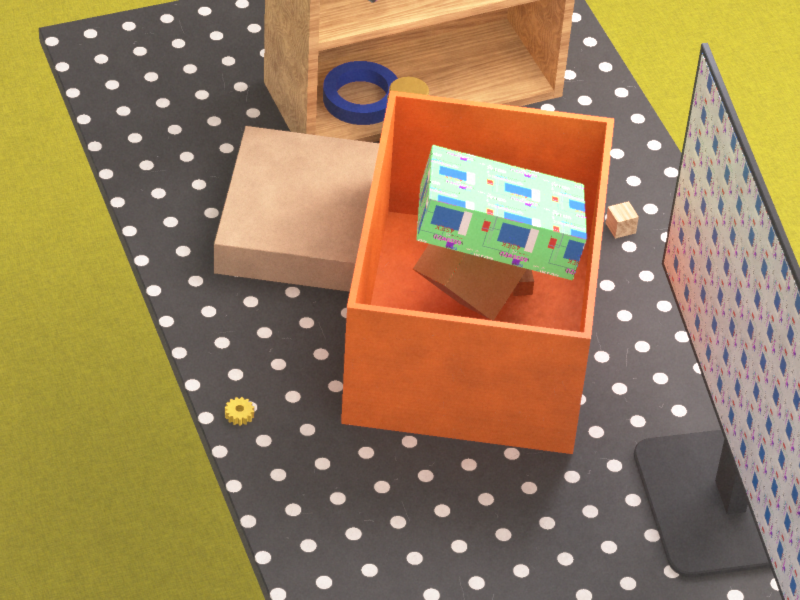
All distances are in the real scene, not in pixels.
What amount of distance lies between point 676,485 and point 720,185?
1.360 feet

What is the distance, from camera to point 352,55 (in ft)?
12.134

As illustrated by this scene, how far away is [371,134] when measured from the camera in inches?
141.11

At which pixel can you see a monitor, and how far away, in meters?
(739, 355), 2.989 meters

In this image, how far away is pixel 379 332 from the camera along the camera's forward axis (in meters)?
3.096

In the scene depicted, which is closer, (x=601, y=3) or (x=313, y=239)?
(x=313, y=239)

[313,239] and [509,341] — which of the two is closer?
[509,341]

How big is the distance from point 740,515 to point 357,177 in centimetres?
72.6

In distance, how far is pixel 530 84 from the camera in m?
3.674

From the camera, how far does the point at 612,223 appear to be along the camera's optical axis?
348.1cm

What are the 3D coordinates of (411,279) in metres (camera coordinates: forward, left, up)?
(3.408, -0.016, 0.028)

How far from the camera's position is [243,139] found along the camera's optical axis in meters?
3.501

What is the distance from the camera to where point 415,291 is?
3.393m

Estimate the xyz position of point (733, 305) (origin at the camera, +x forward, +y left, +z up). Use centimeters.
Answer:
(299.2, -39.8, -0.7)

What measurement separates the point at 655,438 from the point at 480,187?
39.6 centimetres

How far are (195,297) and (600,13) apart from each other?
6.169 feet

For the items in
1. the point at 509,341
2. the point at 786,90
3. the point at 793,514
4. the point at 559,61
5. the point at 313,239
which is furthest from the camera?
the point at 786,90

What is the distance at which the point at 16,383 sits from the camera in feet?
14.062
